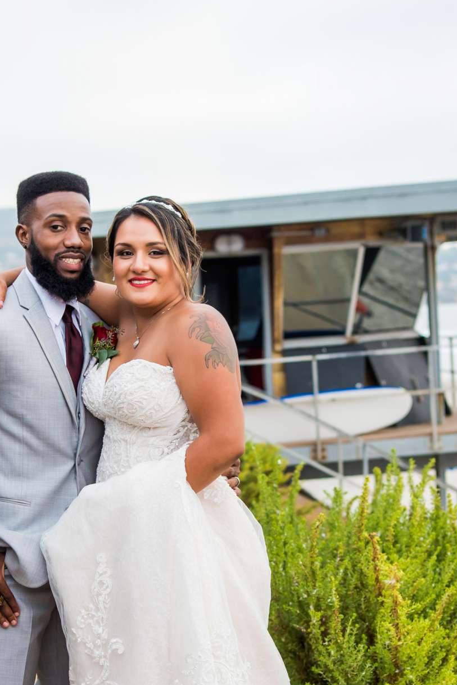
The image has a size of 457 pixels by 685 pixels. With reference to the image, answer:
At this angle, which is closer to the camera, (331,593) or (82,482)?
(82,482)

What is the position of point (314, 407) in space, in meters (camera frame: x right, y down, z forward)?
(1.03, 0.79, 13.08)

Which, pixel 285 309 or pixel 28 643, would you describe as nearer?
pixel 28 643

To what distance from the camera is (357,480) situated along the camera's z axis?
1464 cm

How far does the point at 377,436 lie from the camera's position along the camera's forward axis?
1354 cm

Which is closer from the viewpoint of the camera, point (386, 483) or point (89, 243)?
point (89, 243)

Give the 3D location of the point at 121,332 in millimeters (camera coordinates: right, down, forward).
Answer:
(-354, -32, 3578)

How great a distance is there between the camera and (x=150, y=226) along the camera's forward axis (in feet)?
11.2

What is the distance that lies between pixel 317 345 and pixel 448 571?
9.21 m

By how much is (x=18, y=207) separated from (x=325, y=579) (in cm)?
207

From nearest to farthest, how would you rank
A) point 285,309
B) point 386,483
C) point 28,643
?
1. point 28,643
2. point 386,483
3. point 285,309

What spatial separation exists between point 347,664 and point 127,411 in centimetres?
158

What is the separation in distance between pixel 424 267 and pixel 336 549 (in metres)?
10.4

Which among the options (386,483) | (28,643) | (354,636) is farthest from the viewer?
(386,483)

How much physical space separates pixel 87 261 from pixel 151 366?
1.73 ft

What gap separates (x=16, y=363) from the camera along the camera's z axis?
334cm

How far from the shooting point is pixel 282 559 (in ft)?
16.3

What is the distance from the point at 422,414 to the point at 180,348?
38.1 feet

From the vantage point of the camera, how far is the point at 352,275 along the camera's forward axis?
1428 centimetres

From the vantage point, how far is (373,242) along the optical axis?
1428cm

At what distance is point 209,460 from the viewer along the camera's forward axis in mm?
3224

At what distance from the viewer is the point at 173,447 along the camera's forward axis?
3.35m

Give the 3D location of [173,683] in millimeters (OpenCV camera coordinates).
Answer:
(-156, 990, 3062)
